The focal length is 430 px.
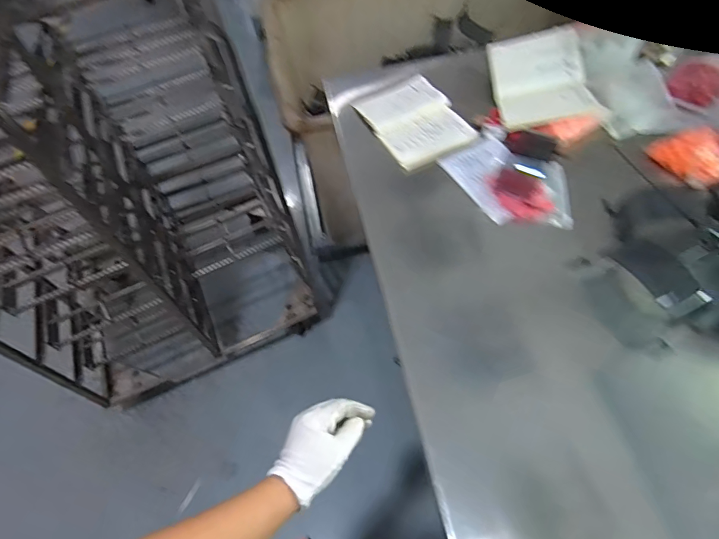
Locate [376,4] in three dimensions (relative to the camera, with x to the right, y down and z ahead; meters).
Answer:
(0.063, -1.013, 1.660)

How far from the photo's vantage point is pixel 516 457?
1.304 m

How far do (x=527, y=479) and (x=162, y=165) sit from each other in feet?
4.729

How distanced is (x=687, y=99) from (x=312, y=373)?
50.24 inches

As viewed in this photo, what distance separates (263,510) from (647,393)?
3.157 feet

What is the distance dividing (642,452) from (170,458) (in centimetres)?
140.7

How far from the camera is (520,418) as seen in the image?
1358 millimetres

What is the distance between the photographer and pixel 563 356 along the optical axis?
132.2 cm

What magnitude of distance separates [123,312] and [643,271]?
131.7 centimetres

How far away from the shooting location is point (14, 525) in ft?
4.608

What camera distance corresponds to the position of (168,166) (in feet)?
4.512

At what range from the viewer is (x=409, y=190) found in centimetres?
180.2

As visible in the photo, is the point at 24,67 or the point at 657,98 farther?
the point at 24,67

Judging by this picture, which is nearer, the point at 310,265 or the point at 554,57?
the point at 554,57

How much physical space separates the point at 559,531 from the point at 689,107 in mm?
1013

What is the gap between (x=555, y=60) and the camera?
3.007ft

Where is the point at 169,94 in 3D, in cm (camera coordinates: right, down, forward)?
(-54.9, -50.7, 125.3)

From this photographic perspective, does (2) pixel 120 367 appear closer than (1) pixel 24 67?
No

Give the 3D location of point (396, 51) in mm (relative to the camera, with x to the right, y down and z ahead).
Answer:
(146, -863, 1723)

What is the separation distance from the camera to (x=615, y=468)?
104.2 cm

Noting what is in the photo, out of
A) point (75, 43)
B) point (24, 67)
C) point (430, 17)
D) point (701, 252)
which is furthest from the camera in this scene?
point (430, 17)

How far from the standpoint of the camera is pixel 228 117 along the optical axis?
136.6cm

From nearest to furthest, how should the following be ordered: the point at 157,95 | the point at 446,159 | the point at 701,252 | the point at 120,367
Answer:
the point at 701,252 < the point at 446,159 < the point at 157,95 < the point at 120,367
